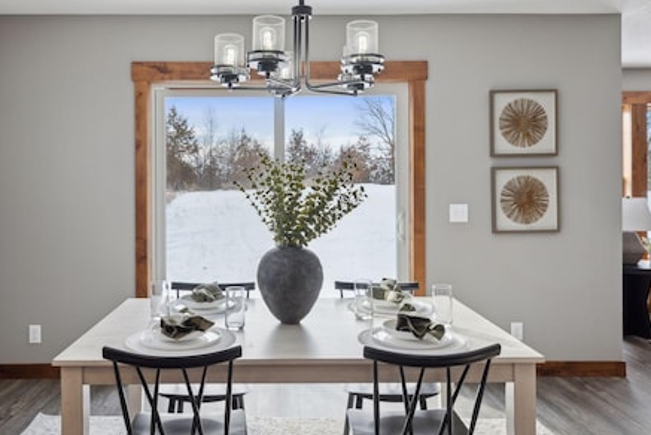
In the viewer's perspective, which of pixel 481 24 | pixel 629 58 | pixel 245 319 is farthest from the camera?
pixel 629 58

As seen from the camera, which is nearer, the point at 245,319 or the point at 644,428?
the point at 245,319

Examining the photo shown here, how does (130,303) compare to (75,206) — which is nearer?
(130,303)

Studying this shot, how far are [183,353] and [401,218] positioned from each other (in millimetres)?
2702

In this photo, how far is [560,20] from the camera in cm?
433

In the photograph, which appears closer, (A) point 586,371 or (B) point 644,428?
(B) point 644,428

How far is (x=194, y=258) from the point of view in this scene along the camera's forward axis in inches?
177

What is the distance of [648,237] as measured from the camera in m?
6.33

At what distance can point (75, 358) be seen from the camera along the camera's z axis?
2.07m

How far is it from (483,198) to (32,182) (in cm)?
299

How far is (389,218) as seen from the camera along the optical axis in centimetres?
457

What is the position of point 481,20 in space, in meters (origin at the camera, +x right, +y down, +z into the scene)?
(1.03, -1.31, 4.28)

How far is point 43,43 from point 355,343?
3.03m

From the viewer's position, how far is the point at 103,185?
4106 mm

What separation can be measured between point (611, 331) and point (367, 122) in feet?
7.02

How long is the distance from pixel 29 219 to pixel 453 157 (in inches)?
112

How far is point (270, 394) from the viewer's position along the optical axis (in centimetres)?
392

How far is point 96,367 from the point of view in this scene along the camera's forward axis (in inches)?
81.7

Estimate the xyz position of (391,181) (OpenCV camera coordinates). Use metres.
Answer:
(0.46, -0.26, 4.54)

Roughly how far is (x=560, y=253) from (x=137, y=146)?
2.90 metres

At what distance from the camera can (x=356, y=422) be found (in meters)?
2.26

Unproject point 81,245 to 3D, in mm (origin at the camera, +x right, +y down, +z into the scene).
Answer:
(-1610, 183, 4116)

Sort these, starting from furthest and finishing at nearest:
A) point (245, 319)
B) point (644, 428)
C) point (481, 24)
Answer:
point (481, 24)
point (644, 428)
point (245, 319)
